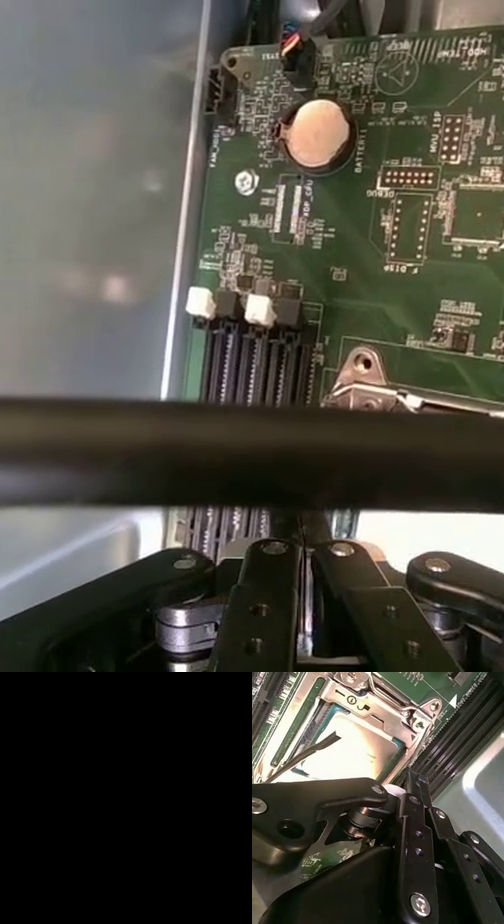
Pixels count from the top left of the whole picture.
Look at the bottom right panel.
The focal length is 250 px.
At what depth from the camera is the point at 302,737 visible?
12.6cm

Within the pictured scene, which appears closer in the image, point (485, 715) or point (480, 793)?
point (485, 715)

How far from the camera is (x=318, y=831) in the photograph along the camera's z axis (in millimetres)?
91

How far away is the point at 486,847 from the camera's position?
109 mm

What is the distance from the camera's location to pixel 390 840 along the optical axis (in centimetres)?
9.8

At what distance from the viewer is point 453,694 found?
0.452 feet

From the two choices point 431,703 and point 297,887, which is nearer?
point 297,887

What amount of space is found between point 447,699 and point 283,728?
3.51 inches

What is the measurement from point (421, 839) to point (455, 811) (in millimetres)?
106

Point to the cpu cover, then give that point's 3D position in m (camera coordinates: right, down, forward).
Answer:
(363,696), at (-0.007, -0.048, 0.117)

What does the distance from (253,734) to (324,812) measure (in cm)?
6.3

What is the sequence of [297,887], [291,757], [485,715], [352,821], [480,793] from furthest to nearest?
[480,793], [485,715], [291,757], [352,821], [297,887]

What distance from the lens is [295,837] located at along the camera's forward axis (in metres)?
0.073

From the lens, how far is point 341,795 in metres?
0.094

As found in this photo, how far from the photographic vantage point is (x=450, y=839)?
95 mm

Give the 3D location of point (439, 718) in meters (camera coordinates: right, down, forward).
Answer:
(0.037, -0.048, 0.146)

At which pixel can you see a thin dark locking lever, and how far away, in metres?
(306, 756), 0.130 metres

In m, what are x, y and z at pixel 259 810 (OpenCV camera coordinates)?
(-0.032, 0.003, 0.071)
